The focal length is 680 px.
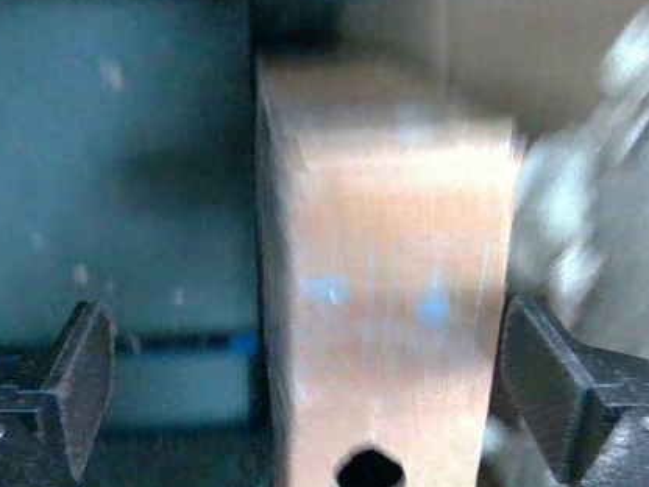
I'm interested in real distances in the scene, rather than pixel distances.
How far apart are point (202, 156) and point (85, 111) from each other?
6.0 centimetres

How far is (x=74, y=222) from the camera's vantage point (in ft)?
1.093

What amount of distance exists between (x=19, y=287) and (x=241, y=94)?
0.150m

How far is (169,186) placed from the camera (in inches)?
13.18

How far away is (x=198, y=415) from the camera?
0.345 metres

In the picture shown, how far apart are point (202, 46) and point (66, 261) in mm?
126

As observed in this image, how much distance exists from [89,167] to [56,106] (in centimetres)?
3.2

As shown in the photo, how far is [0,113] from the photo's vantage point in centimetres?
31.6

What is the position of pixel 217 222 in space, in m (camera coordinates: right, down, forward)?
(-0.054, -0.010, 0.341)

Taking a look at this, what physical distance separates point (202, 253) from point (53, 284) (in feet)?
0.257

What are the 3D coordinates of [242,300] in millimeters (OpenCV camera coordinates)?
(-43, 30, 350)

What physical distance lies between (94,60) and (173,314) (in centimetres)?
13.0

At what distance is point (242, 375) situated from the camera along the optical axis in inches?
13.59

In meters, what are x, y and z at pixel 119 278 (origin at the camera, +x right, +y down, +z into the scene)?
(-0.106, 0.018, 0.342)

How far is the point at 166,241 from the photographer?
0.340 metres

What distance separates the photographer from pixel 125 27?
1.033 feet

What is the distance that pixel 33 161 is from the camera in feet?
1.061

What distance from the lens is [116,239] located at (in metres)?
0.337
